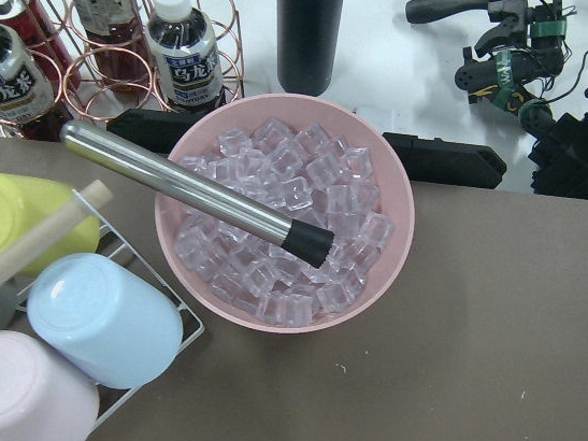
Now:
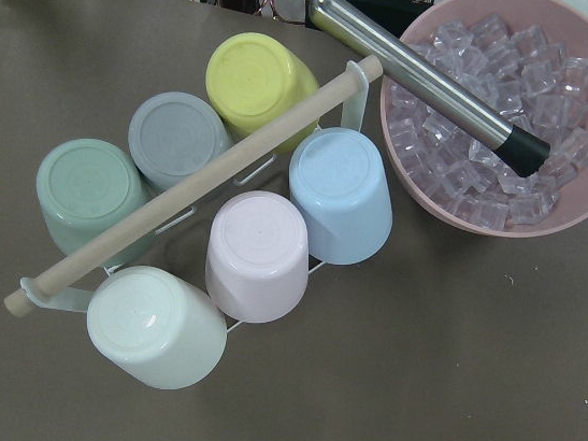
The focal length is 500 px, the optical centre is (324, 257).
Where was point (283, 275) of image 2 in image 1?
[19, 421]
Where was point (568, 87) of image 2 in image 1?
[354, 175]
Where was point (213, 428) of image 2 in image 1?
out of view
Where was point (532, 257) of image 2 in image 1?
[361, 340]
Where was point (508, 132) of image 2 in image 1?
[288, 227]
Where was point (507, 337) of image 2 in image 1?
[347, 428]
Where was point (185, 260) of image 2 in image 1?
out of view
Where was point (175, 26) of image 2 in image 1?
out of view
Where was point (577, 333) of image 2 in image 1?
[418, 412]
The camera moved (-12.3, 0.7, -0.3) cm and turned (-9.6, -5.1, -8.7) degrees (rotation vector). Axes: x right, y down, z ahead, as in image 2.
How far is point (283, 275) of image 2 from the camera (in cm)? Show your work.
Same point in image 1: (19, 421)
Lens distortion: small
With the camera's turn undone = (19, 421) rotated by (9.6, 5.1, 8.7) degrees = (72, 287)
Parallax in x = 72 - 283 = -211 px
Pixels from centre = 72 - 324 = -252 px
Depth = (focal length * move right - pixels from centre * move ahead) / parallax = (500 * (-12.3) - (-252) * (-0.3)) / (-211) = (-6150 - 75.6) / (-211) = -6225.6 / (-211) = 29.5 cm
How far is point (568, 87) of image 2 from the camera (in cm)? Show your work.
Same point in image 1: (354, 175)
Lens distortion: small
With the camera's turn undone = (354, 175) rotated by (9.6, 5.1, 8.7) degrees = (421, 94)
Parallax in x = 421 - 568 = -147 px
Pixels from centre = 421 - 324 = 97 px
Depth = (focal length * move right - pixels from centre * move ahead) / parallax = (500 * (-12.3) - 97 * (-0.3)) / (-147) = (-6150 - (-29.1)) / (-147) = -6120.9 / (-147) = 41.6 cm
